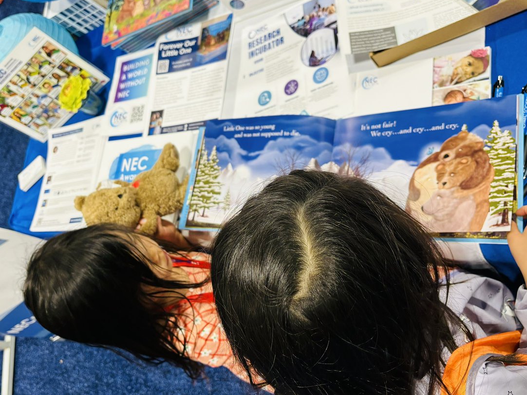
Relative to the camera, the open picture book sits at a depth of 73.8 cm.
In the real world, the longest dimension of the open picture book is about 47.8 cm.
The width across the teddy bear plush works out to 9.7 cm.
